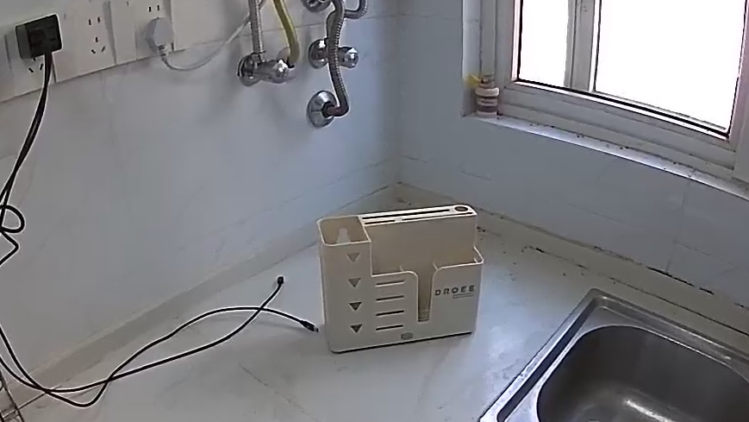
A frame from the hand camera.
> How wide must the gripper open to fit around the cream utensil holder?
About 21.3 cm.
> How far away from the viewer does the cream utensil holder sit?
67.2 cm from the camera.
